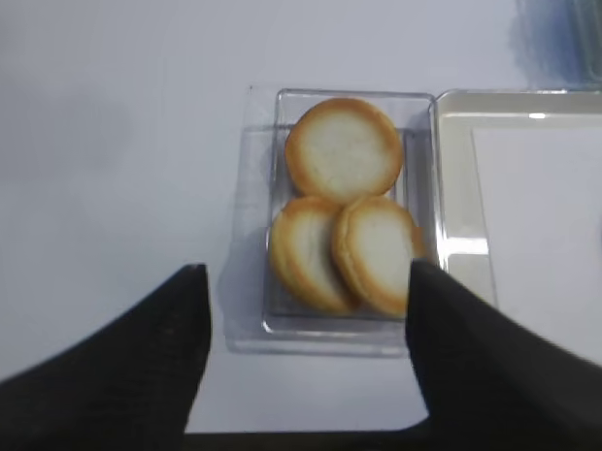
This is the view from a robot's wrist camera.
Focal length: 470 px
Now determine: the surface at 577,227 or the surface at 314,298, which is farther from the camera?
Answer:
Probably the surface at 577,227.
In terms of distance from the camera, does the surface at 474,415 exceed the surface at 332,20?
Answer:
No
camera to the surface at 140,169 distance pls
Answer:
About 42.3 cm.
